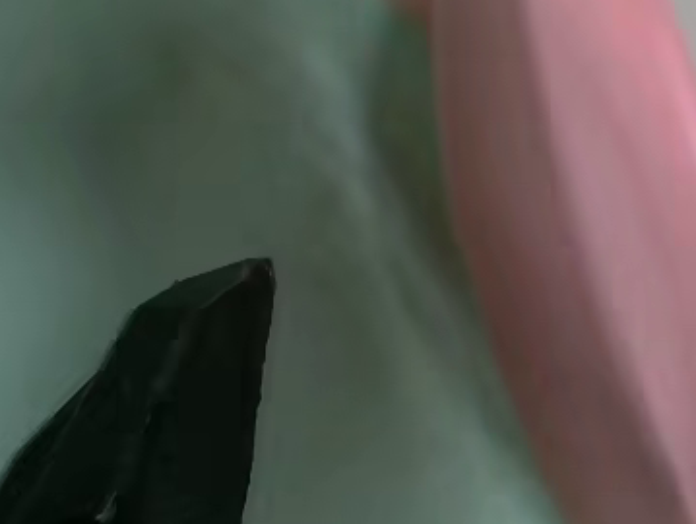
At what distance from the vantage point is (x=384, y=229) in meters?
0.152

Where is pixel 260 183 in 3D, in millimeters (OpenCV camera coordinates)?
(-15, -14, 136)

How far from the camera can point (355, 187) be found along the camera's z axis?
0.490ft

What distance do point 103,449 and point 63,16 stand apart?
7.8 cm

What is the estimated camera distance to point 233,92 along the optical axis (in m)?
0.135

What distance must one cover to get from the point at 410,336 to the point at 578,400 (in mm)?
67

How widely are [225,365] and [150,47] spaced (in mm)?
65

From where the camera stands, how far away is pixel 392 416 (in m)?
0.145

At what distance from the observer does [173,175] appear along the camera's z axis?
0.411 feet

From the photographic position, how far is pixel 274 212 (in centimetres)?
13.7

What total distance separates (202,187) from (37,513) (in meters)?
0.074

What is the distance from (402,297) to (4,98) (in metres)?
0.078

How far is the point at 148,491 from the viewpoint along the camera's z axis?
2.54 inches

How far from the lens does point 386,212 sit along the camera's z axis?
15.3cm

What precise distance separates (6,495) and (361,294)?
8.8 cm

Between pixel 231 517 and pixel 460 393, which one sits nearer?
pixel 231 517

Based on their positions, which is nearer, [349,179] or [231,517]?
[231,517]

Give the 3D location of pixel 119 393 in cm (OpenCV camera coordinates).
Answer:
(-2.0, 1.1, 6.9)

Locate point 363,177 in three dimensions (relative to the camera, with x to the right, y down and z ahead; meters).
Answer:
(0.003, -0.017, 0.151)

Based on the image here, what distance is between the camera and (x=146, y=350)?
74mm
